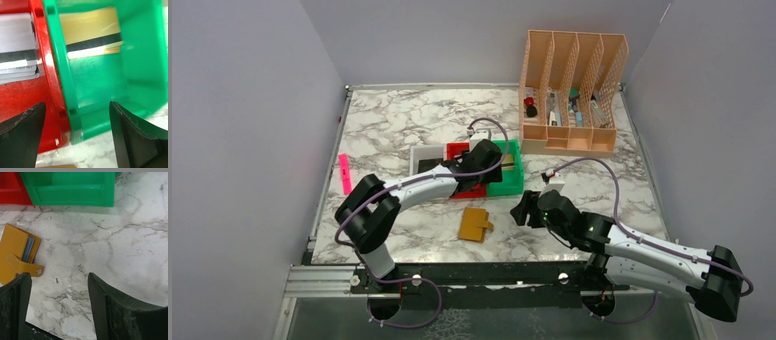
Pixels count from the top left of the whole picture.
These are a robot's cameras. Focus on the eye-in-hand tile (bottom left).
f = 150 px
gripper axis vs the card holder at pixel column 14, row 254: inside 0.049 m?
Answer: nope
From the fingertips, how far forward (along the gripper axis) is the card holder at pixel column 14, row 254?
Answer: roughly 0.086 m
